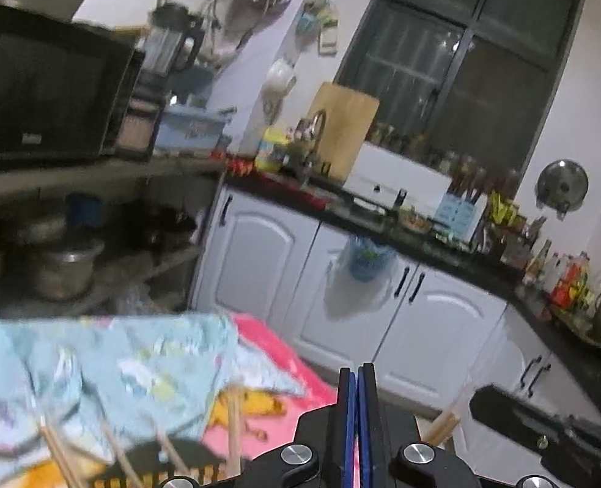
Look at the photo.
> The light blue cloth at [45, 368] — depth?
The estimated depth of the light blue cloth at [45, 368] from the camera is 0.38 m.
> From where the camera stands, is pixel [506, 136] or pixel [155, 220] closer?
From the camera's viewpoint, the closer of pixel [506, 136] and pixel [155, 220] is pixel [155, 220].
> Looking at this photo, what's the depth of pixel [411, 111]?
The camera's distance to pixel [411, 111] comes out to 1.97 m.
> Is pixel [159, 59] at less than 0.4 m from the camera?
no
> For this image, determine the depth of pixel [549, 149].
In camera coordinates, pixel [549, 149] has a depth of 1.67 m.
> Which is closest to the camera between pixel [490, 82] and pixel [395, 480]?
Of pixel [490, 82] and pixel [395, 480], the camera is closer to pixel [395, 480].
